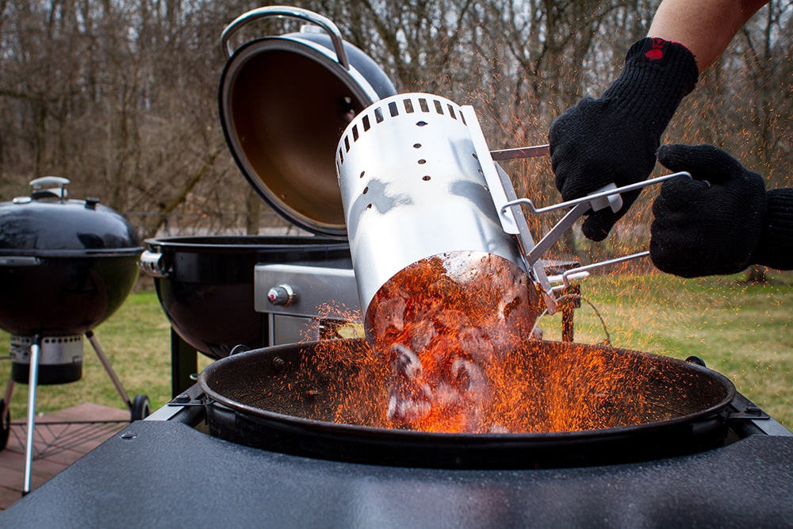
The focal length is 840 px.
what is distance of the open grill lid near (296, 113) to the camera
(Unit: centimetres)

Approx. 207 cm

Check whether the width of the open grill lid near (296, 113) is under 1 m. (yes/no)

Yes

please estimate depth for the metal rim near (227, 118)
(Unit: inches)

Approx. 82 in

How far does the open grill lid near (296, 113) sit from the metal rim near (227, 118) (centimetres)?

Approx. 17 cm

